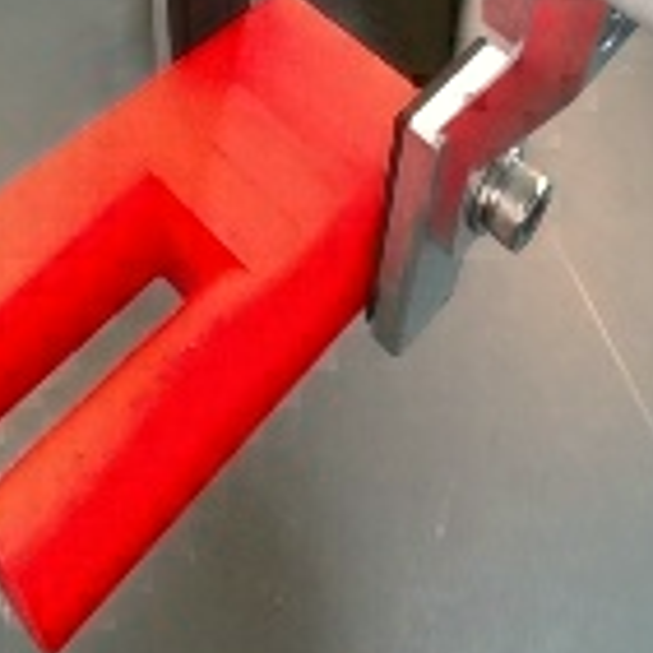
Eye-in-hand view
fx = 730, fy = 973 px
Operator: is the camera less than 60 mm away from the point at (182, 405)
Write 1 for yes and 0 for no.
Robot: 0
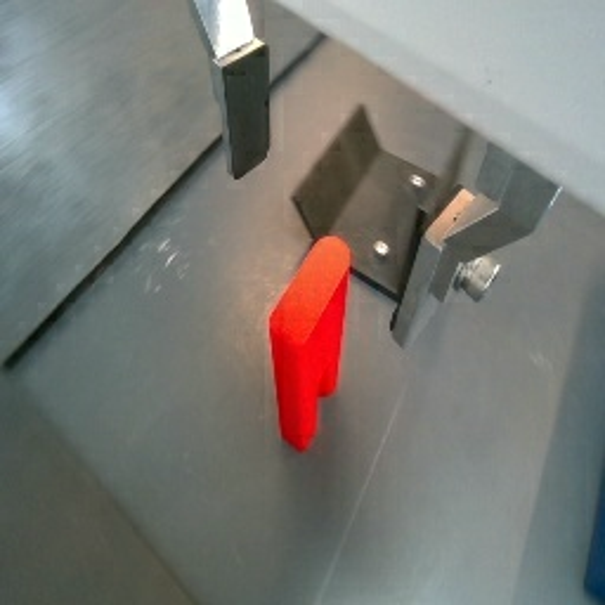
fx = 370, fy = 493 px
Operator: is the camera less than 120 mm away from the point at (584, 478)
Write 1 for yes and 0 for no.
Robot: 0
